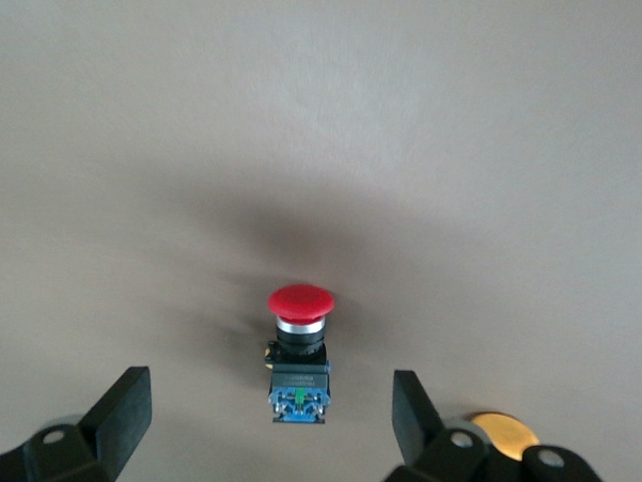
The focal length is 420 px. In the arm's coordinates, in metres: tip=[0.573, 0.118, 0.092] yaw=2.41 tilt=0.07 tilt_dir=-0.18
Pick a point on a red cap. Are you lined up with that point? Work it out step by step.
Red cap: pixel (301, 305)
Spot straight below the gripper: (288, 320)
Offset right in the image ≈ 0.007 m
Offset up in the image ≈ 0.007 m
Image right, in the arm's axes = (cos(yaw), sin(yaw)) = (cos(2.41), sin(2.41)) = (-0.744, 0.668)
Image up, in the arm's axes = (-sin(yaw), cos(yaw)) = (-0.668, -0.744)
Move = offset right × image right + offset up × image up = 0.007 × (-0.744, 0.668) + 0.007 × (-0.668, -0.744) = (-0.010, -0.001) m
Target = tip + move = (0.573, 0.118) + (-0.010, -0.001) = (0.563, 0.117) m
Distance to move = √((-0.010)² + (-0.001)²) = 0.010 m
Lined up (within 0.02 m)? 0.010 < 0.02, so yes
